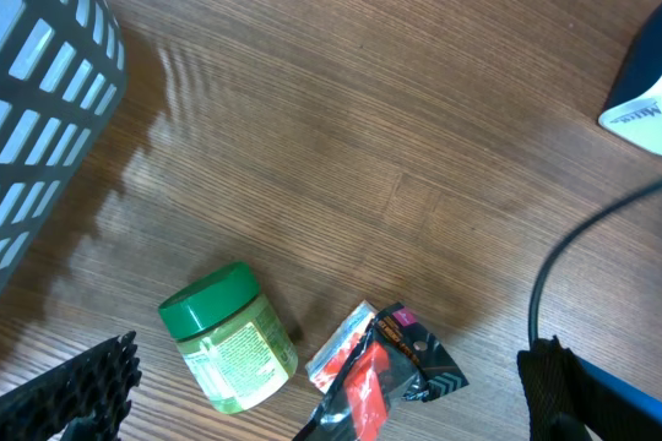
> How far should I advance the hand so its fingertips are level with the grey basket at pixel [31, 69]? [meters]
0.095 meters along the approach axis.
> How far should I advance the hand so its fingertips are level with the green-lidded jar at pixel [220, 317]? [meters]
0.122 meters along the approach axis.
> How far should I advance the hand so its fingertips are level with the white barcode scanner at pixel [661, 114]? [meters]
0.238 meters along the approach axis.
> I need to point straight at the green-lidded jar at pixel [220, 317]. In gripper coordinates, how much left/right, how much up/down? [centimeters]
It's 6.6 centimeters left and 8.8 centimeters down in the gripper's frame.
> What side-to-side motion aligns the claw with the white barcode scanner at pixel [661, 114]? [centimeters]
Roughly 25.7 centimeters right.
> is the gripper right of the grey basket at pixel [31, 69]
Yes
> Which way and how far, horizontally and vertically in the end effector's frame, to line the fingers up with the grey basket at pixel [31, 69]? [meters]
The alignment correction needed for the grey basket at pixel [31, 69] in the gripper's frame is 0.116 meters left and 0.058 meters up.
